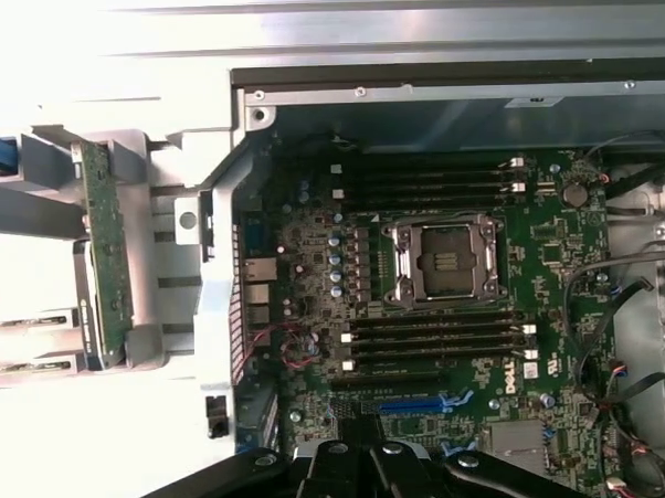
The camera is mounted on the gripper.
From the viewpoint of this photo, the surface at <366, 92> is 0.215 metres away.
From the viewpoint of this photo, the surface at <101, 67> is 0.383 metres away.
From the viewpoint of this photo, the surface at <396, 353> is 0.357 metres away.
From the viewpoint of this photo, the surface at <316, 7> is 0.389 metres away.
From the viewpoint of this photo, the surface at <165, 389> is 0.370 metres away.
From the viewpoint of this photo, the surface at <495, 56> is 0.390 metres away.
